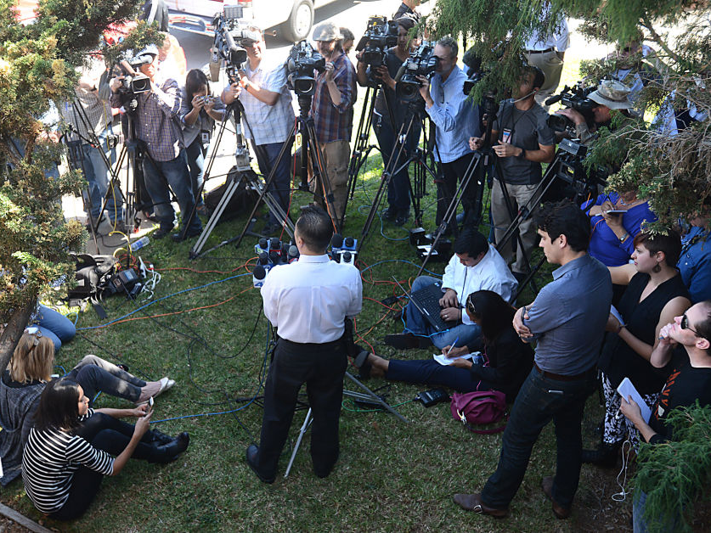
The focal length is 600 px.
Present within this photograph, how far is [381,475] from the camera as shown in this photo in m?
3.97

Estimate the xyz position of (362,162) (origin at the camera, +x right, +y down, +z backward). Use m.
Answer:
(0.07, -1.15, -6.61)

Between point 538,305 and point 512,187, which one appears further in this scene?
point 512,187

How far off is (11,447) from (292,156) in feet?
14.3

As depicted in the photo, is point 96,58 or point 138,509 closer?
point 138,509

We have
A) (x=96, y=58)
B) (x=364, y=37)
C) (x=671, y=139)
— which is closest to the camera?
(x=671, y=139)

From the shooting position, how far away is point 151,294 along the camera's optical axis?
5.80 m

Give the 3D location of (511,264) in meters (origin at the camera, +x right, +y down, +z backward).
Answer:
(1.54, -0.02, -5.99)

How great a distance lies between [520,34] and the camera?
428cm

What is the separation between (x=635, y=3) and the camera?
98.5 inches

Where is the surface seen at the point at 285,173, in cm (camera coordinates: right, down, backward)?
(-76, -101, -649)

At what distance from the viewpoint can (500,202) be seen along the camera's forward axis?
568 cm

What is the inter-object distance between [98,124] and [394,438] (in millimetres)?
5332

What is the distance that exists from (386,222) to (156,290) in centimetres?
266

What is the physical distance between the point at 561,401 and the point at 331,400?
133cm

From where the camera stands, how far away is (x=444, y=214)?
6202 mm

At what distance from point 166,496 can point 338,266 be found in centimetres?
191

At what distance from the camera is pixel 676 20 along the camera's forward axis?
2.66m

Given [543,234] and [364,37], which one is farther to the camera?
[364,37]

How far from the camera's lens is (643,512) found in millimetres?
2619

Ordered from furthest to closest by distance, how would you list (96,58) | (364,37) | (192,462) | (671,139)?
1. (364,37)
2. (96,58)
3. (192,462)
4. (671,139)

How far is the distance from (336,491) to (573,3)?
3.09 meters

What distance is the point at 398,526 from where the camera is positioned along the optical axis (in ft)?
11.9
